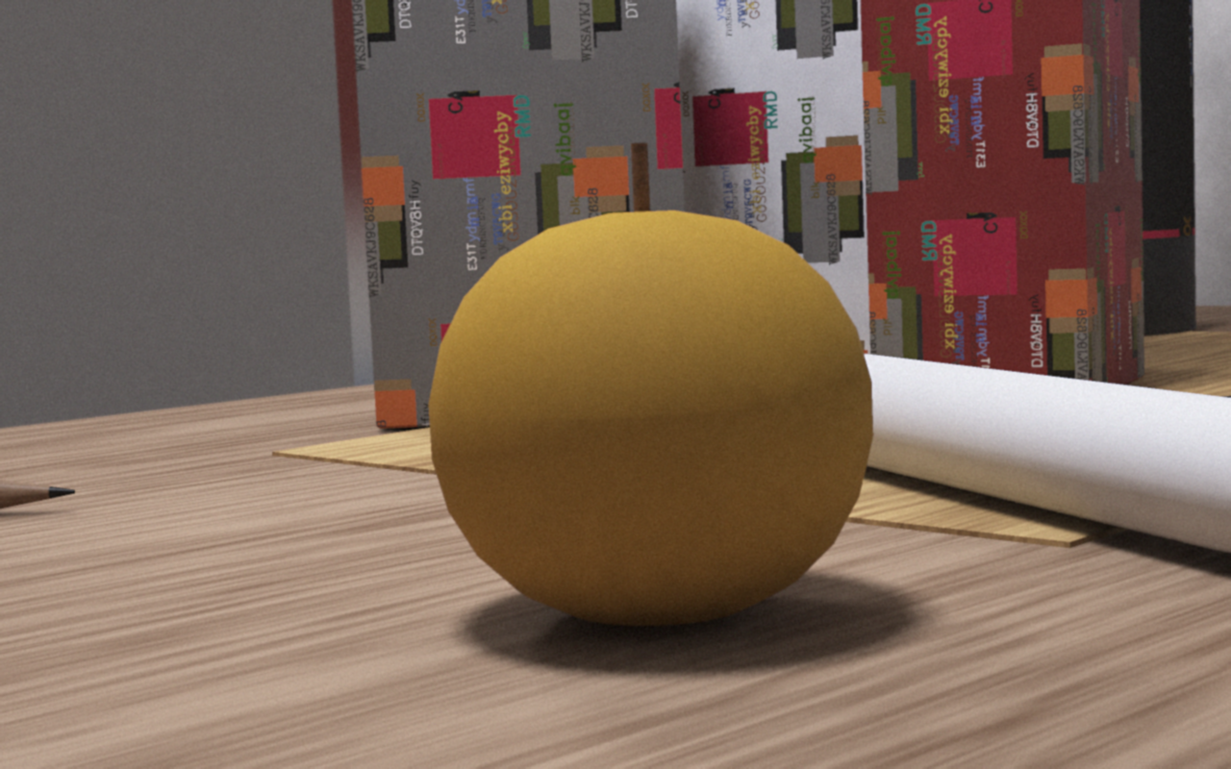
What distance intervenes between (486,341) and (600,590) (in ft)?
0.124

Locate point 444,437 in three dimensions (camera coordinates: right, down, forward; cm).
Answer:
(-2.4, 0.8, 24.8)

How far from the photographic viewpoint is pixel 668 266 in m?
0.238

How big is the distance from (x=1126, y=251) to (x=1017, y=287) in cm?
5.7

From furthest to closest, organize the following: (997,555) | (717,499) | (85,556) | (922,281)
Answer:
(922,281) → (85,556) → (997,555) → (717,499)

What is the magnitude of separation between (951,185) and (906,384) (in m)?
0.159

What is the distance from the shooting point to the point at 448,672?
23.9 centimetres

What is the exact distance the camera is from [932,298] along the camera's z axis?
0.513 meters

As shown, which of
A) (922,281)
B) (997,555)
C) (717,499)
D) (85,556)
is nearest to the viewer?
(717,499)

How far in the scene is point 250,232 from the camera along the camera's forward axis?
225.30 inches

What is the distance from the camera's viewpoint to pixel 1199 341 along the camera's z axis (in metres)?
0.684

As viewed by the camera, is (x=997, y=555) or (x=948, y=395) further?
(x=948, y=395)

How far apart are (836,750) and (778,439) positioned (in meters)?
0.050

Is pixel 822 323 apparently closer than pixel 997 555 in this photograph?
Yes

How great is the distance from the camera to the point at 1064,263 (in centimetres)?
49.4

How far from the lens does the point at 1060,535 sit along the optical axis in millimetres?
309

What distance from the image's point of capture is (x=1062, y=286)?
19.49 inches

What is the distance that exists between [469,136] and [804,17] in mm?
138

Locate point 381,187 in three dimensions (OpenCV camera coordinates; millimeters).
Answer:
(-68, -57, 506)

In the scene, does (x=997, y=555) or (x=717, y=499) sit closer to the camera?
(x=717, y=499)

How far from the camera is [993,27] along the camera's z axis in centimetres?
49.6

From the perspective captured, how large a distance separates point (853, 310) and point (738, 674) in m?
0.362

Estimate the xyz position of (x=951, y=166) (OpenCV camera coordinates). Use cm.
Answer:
(9.7, -6.3, 50.6)
